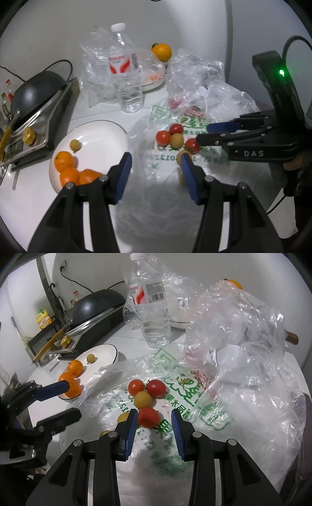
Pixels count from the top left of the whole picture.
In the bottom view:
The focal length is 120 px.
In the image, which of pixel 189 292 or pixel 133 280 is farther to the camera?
pixel 189 292

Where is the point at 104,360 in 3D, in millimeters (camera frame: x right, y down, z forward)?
(-126, -51, 279)

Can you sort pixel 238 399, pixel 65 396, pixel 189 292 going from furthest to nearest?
pixel 189 292 → pixel 65 396 → pixel 238 399

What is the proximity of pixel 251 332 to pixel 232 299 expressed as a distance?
0.158ft

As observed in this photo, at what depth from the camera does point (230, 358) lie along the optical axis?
125mm

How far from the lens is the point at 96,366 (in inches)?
10.61

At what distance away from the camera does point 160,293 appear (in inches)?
7.31

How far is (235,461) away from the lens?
0.151 feet

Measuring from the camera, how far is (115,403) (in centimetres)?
18.9

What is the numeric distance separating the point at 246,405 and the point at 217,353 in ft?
0.258

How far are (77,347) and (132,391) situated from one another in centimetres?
26.0

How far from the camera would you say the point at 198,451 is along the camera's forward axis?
2.45 inches

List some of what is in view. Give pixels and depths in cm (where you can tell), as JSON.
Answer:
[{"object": "red tomato", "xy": [148, 417], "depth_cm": 13.7}, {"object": "water bottle", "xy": [150, 303]}]

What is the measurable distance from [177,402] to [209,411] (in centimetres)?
4.7

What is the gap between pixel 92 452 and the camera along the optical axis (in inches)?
2.42

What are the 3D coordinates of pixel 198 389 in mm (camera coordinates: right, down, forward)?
(65, 15, 169)

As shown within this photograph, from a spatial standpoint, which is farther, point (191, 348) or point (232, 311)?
point (191, 348)

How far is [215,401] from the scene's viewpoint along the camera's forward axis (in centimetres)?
14.0
